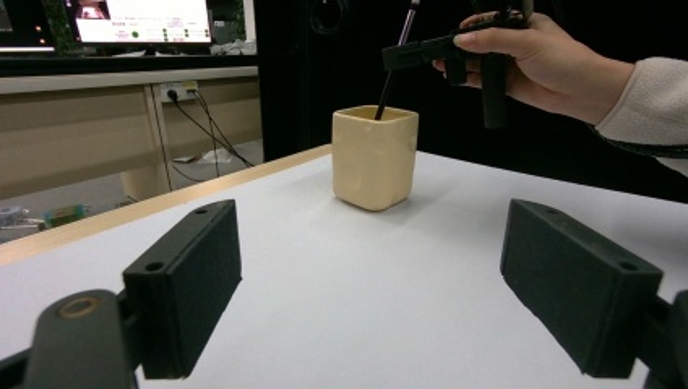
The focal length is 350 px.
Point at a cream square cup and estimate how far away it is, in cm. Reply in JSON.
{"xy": [374, 143], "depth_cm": 38.1}
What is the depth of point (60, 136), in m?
1.229
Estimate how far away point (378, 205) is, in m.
0.411
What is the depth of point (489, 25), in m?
0.341
